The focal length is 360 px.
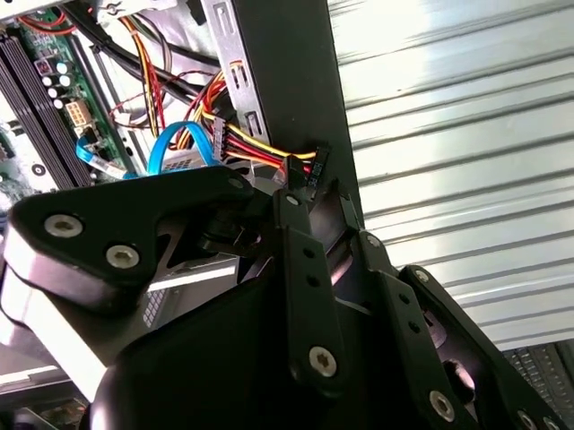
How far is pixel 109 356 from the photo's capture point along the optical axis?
6.4cm

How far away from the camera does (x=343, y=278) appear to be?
0.121 metres

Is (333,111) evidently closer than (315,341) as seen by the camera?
No

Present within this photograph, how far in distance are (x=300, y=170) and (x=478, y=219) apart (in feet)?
1.024

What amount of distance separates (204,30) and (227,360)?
294 millimetres

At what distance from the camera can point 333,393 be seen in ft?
0.202

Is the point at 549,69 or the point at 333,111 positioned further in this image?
the point at 549,69

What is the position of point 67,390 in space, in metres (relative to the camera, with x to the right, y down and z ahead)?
(-0.147, 0.119, 0.236)

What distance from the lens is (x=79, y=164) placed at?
321 millimetres

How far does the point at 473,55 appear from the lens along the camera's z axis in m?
0.308

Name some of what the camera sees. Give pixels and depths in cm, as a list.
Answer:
- black power connector (308, 168): 16.0 cm

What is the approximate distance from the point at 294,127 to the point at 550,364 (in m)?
0.578

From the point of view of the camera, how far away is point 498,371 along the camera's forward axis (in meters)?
0.089

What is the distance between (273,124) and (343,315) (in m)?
0.099

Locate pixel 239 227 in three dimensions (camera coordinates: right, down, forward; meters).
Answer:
(-0.015, 0.005, 0.115)

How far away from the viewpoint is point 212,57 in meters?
0.298

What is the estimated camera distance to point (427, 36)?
29.9 cm

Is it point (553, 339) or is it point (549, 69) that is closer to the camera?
point (549, 69)
